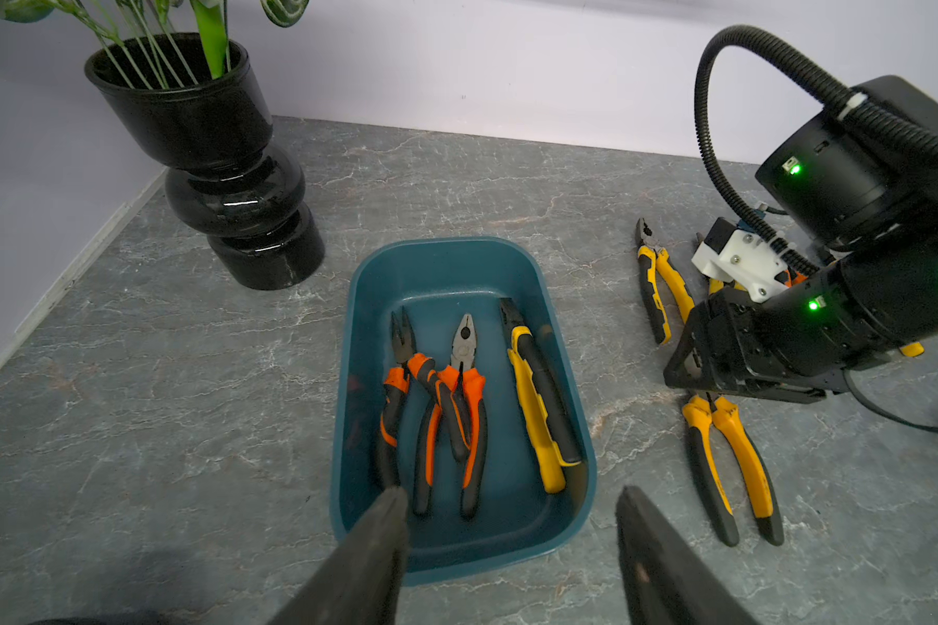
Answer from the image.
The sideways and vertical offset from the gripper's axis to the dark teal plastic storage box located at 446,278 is 60 mm left and 51 mm down.
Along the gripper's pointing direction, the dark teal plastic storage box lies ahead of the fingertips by 274 mm.
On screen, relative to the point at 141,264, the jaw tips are lower.
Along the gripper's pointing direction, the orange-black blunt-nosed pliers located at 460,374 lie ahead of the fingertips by 193 mm.
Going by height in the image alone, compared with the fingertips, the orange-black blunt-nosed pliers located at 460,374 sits higher.
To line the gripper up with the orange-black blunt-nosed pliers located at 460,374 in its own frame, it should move 39 mm left and 103 mm down.
